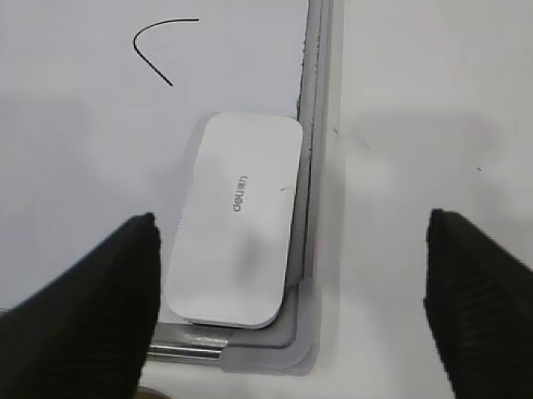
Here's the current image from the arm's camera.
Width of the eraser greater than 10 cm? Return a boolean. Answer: False
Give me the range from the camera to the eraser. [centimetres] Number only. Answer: 29.0
